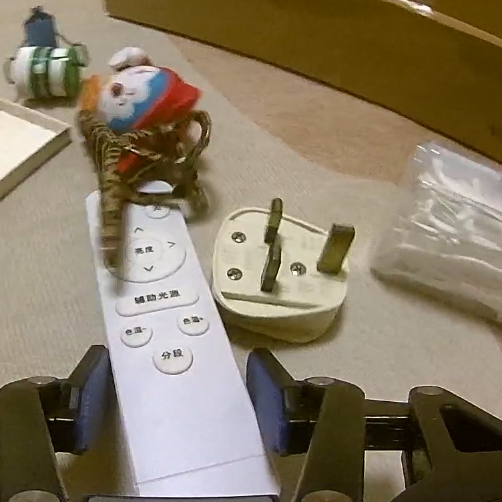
Question: Ignoring the half of the frame that the part of the cardboard box located at (475, 53) is in, which half remains to look at, left or right?
(1) right
(2) left
Answer: (2) left

Question: If the cardboard box located at (475, 53) must leave the photo by the nearest side, which way does it travel, left or right?
(1) left
(2) right
Answer: (2) right

